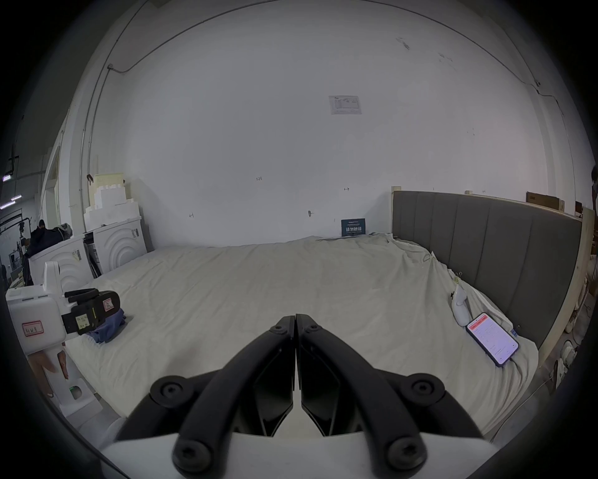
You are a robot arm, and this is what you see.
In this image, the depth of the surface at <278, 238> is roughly 1291 millimeters.
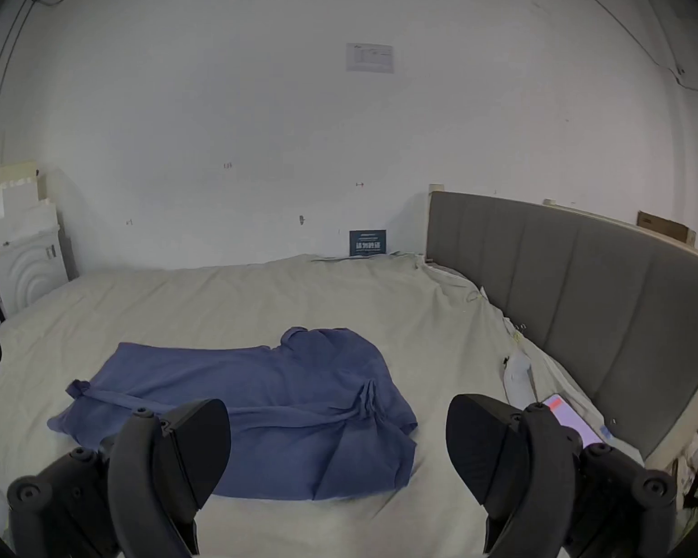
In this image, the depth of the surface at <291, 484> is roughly 249 millimeters.
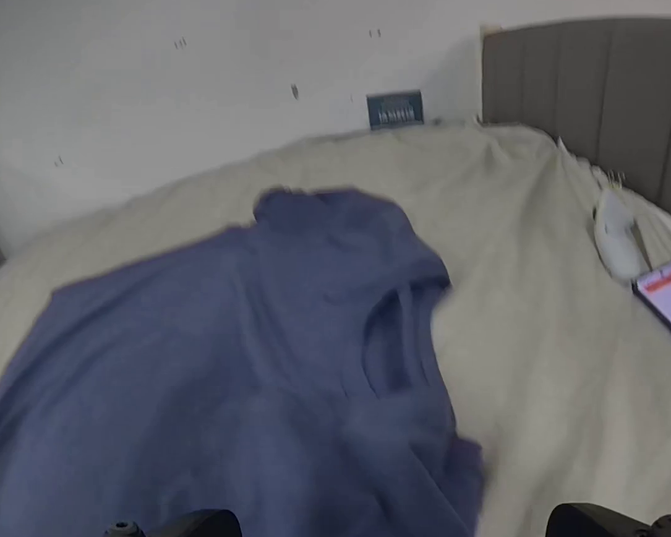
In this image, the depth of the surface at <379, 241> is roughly 392 millimeters.
